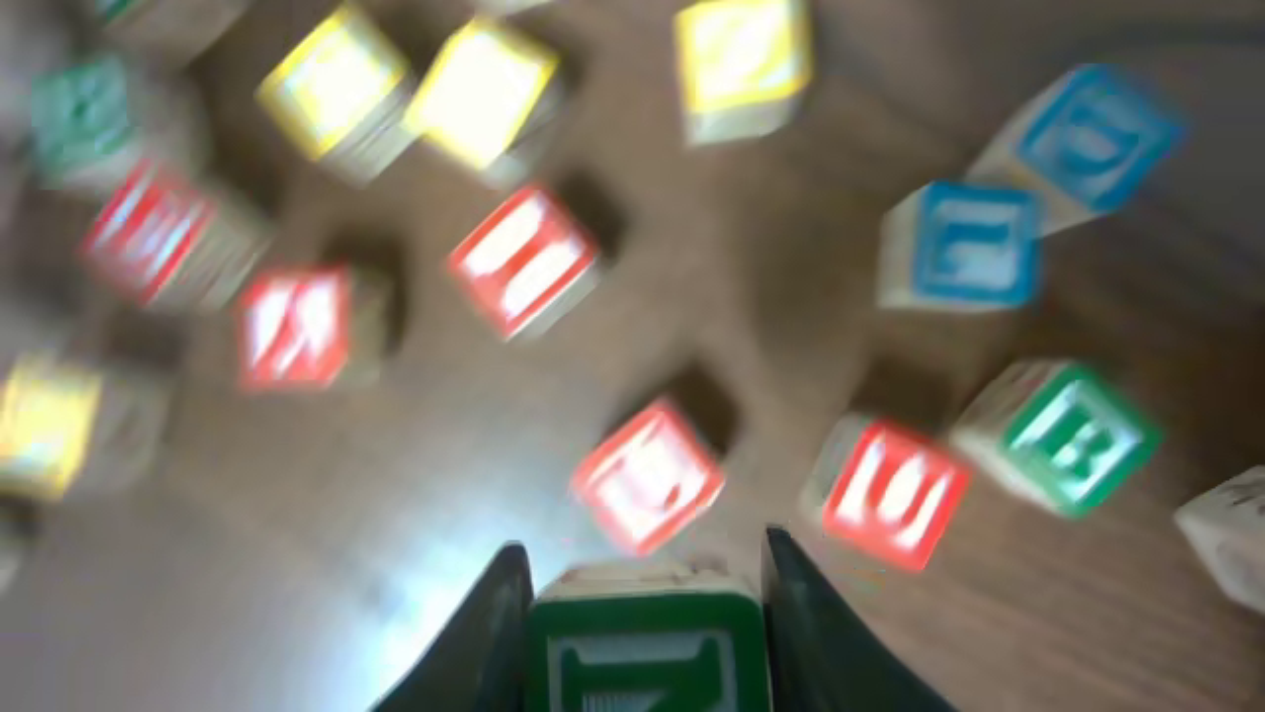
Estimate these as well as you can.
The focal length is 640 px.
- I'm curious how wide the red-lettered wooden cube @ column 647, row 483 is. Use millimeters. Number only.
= 35
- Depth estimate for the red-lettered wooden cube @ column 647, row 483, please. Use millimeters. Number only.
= 175
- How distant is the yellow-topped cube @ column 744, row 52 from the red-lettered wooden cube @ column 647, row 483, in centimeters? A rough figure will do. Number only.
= 12
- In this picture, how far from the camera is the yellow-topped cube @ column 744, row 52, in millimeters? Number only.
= 174
